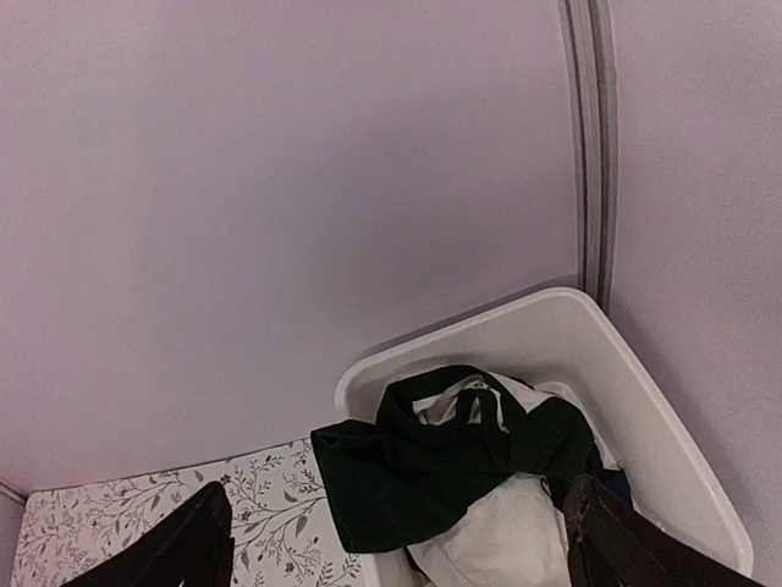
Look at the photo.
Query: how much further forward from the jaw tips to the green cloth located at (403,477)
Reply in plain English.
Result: Only counting the approach direction, the green cloth located at (403,477) is forward of the fingertip plane by 173 mm.
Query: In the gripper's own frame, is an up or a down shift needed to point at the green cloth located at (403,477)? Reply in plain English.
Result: To aim directly at the green cloth located at (403,477), the end effector must shift, in its own frame, down.
